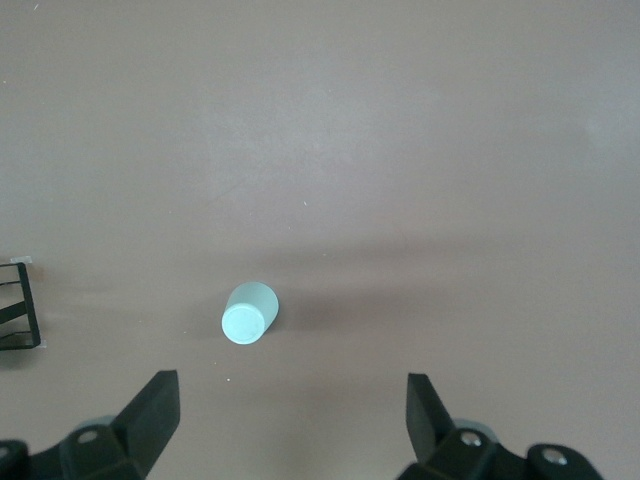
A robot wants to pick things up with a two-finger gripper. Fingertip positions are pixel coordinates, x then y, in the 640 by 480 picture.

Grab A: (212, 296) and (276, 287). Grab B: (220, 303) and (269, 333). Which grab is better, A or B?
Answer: B

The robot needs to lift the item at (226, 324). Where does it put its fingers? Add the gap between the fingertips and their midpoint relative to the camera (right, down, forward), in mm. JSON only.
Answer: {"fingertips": [[222, 298], [274, 327]], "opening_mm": 82, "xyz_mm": [-101, 98, 529]}

